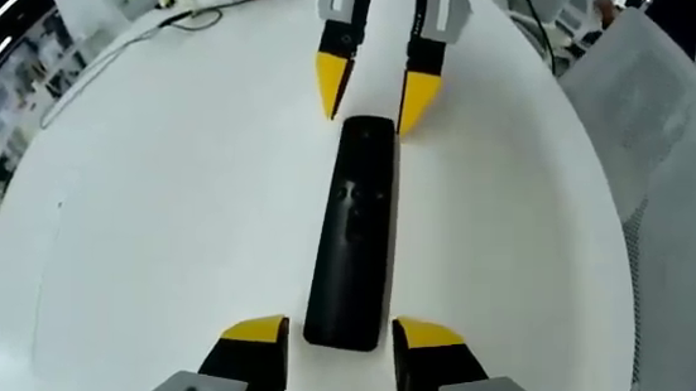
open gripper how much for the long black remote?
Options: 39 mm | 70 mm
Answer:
39 mm
